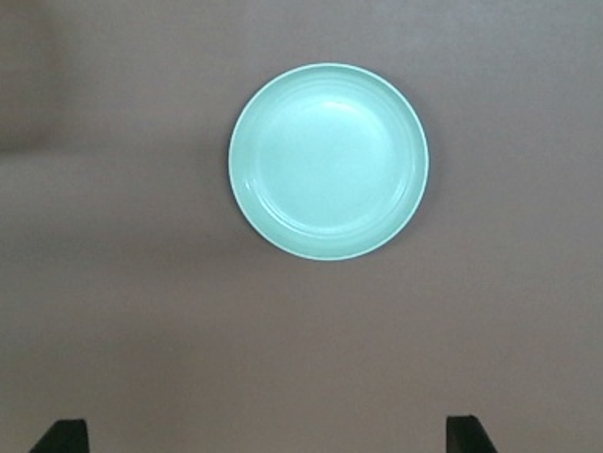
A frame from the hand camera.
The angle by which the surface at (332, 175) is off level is 1 deg.
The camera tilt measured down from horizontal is 75 deg.
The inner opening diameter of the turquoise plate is 18.2 cm.
